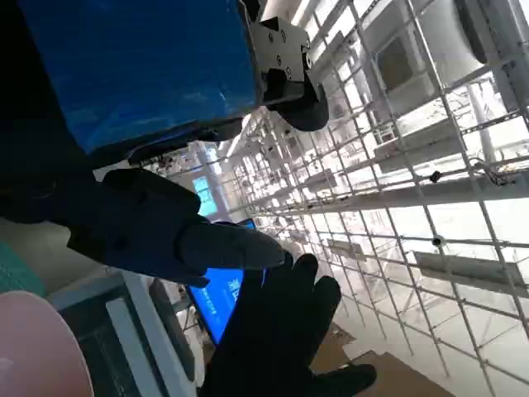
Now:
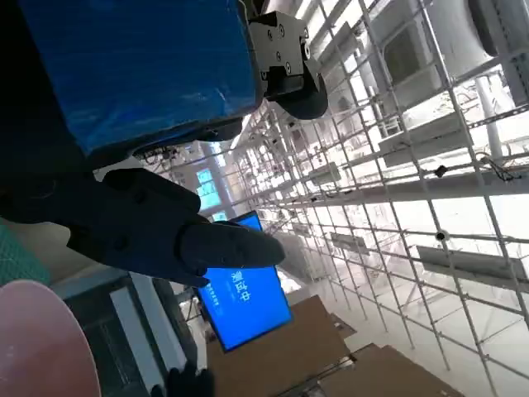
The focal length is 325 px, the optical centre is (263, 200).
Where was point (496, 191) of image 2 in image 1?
[490, 196]
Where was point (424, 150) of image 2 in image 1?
[419, 156]
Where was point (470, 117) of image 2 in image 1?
[463, 123]
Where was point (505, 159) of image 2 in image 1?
[498, 164]
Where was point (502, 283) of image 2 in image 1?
[499, 287]
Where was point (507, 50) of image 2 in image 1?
[498, 57]
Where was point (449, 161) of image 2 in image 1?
[443, 167]
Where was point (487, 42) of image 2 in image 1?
[477, 50]
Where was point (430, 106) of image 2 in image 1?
[423, 112]
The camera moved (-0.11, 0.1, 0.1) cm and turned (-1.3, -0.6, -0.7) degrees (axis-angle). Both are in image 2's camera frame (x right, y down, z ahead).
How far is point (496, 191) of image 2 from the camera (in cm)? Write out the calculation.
Match in image 1: (490, 196)
Lens distortion: small
Without the rotation = (490, 196) rotated by (1.3, 0.6, 0.7) degrees = (495, 191)
Shift in x = 495 - 496 = -1 px, too small to triangulate
Depth by eye ~ 245.4 cm
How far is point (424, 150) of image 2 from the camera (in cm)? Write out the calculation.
Match in image 1: (419, 156)
Lens distortion: small
Without the rotation = (419, 156) rotated by (1.3, 0.6, 0.7) degrees = (424, 150)
Shift in x = 424 - 424 = 0 px, too small to triangulate
Depth by eye ~ 305.8 cm
